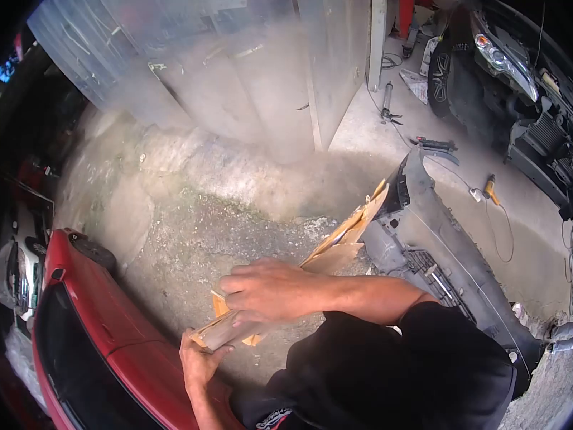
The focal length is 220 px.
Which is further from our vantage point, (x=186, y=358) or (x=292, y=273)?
(x=186, y=358)

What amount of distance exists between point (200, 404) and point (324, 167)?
5.331ft

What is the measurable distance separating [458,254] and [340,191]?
975mm

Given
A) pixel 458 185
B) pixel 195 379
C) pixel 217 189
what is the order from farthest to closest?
pixel 217 189 → pixel 458 185 → pixel 195 379

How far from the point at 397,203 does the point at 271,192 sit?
107.5 cm

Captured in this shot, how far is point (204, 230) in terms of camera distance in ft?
6.071

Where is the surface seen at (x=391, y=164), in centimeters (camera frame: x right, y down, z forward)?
(80.8, -40.1, 153.0)

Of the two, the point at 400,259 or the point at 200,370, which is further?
the point at 400,259

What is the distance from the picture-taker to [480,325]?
0.910 m

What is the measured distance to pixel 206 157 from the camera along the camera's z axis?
2027 millimetres

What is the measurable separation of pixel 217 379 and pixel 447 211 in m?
1.972

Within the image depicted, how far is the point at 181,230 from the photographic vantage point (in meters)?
1.928

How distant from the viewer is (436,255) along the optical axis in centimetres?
121.8

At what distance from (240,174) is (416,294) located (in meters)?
1.728

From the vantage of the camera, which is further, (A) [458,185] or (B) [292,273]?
(A) [458,185]

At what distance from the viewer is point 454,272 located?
118.3 centimetres

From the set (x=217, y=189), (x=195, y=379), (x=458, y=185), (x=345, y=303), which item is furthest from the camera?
(x=217, y=189)

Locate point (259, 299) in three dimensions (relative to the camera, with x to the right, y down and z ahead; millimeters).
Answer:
(-34, 106, 258)

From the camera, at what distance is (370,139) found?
1.601 metres

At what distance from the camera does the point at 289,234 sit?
1.628 meters

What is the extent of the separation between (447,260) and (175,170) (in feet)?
8.716

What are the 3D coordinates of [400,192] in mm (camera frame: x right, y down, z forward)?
(488, -100, 852)

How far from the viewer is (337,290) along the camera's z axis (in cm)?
28.8
